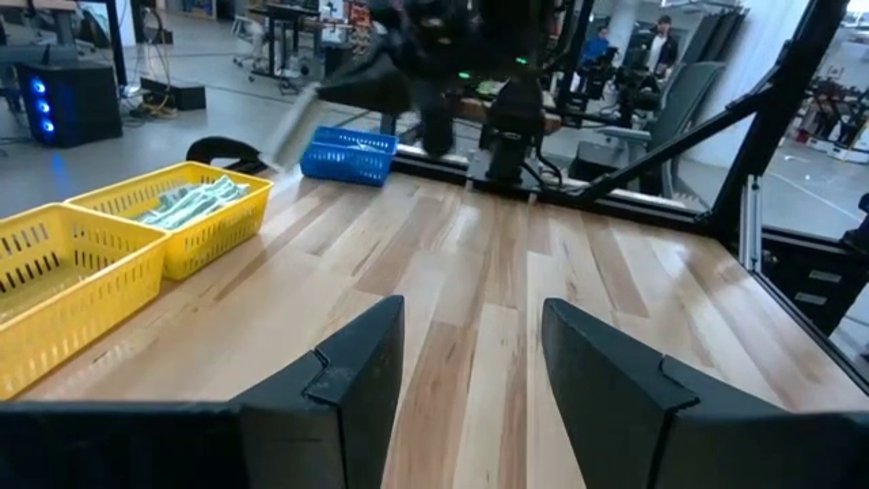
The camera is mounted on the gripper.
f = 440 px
the yellow bin at <207, 238> forward separation from the fingertips along the gripper's pointing direction (inches): 11.2
the yellow bin at <207, 238> L-R distance from jaws (inches): 8.8 to the left
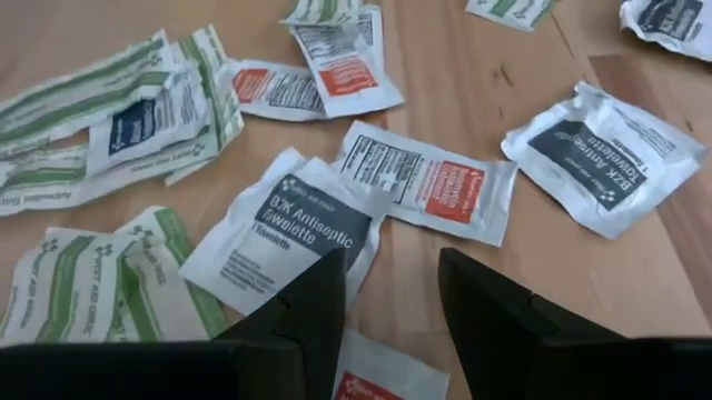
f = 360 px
the green-white strip packet at <80, 98> forward separation from the fingertips along the gripper's pointing direction (inches): 2.5
the green-striped strip at <65, 267> L-R distance from jaws (inches): 4.3 to the left
